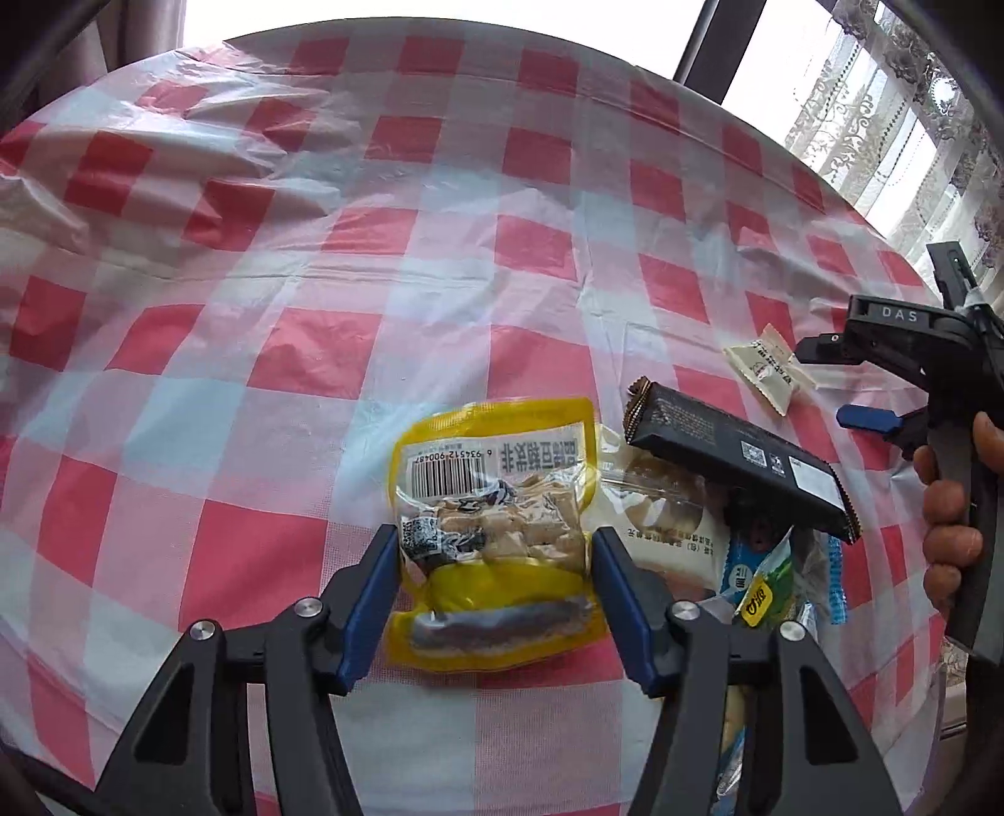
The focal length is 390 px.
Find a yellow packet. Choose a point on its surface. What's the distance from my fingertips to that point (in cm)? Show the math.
Where the fingertips would meet: pixel (495, 534), depth ≈ 13.1 cm
Yellow packet: pixel (489, 486), depth ≈ 11.0 cm
Forward = object depth - fingertip depth = 11.0 - 13.1 = -2.1 cm
Right of the fingertips ≈ -0.2 cm
Down from the fingertips ≈ -2.0 cm
Straight-line distance = √(forward² + right² + down²) = √((-2.1)² + (-0.2)² + (-2.0)²) = 2.9 cm
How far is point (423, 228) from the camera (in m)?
0.230
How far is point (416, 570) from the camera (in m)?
0.106
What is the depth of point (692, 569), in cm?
13.5
